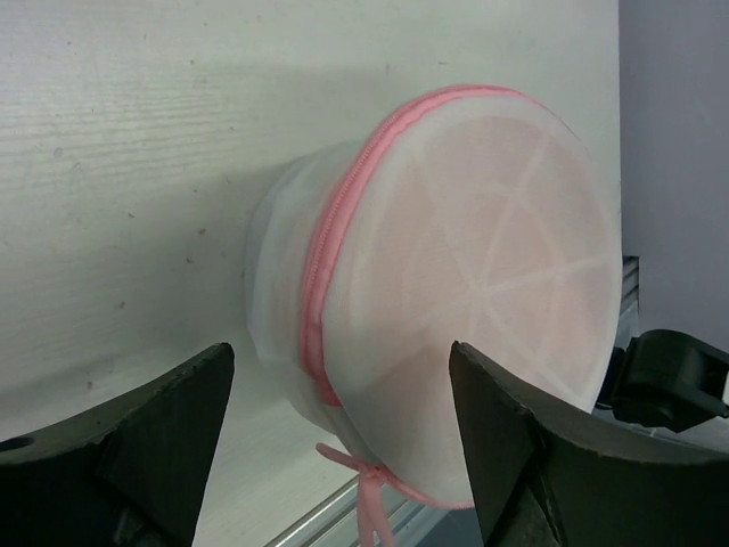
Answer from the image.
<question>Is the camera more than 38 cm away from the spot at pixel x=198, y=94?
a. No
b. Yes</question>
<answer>a</answer>
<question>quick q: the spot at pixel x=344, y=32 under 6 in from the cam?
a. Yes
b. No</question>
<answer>b</answer>
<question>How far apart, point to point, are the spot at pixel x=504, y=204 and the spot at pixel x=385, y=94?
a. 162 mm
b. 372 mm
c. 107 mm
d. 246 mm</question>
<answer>a</answer>
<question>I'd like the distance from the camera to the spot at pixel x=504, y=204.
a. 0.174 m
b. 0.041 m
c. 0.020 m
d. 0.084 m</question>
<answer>a</answer>
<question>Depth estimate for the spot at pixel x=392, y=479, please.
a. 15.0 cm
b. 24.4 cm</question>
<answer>a</answer>
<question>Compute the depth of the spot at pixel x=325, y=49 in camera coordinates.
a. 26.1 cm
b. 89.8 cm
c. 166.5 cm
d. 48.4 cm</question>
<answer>a</answer>
